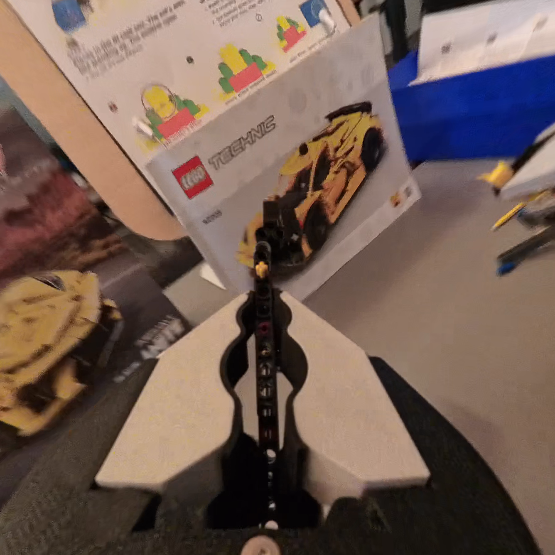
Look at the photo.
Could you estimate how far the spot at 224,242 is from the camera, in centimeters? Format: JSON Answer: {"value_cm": 31.2}
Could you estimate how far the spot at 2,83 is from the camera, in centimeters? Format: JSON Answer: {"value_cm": 325.9}
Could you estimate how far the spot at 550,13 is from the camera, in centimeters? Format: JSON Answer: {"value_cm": 47.8}
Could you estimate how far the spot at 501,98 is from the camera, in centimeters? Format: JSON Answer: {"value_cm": 39.7}
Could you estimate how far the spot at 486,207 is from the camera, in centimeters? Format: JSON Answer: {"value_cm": 37.6}
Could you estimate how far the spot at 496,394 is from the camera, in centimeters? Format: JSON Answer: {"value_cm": 21.5}
